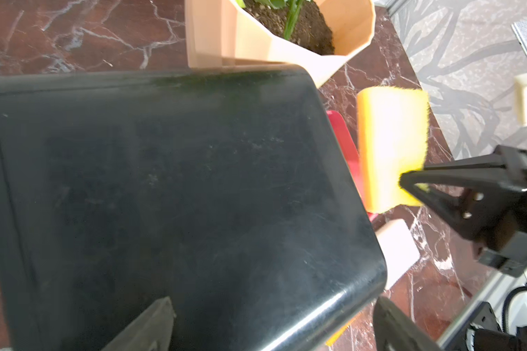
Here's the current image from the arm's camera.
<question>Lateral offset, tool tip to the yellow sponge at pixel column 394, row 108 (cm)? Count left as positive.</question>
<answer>-12.2</answer>
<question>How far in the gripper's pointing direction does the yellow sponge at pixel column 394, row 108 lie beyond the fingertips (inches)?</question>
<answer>6.8</answer>
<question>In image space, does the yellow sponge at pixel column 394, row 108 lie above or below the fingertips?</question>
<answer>above</answer>
